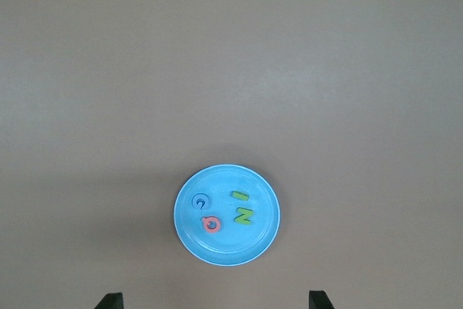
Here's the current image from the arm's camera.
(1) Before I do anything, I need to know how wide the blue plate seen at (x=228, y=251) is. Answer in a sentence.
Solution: I'd put it at 198 mm.
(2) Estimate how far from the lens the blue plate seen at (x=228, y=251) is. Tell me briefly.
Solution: Roughly 616 mm.
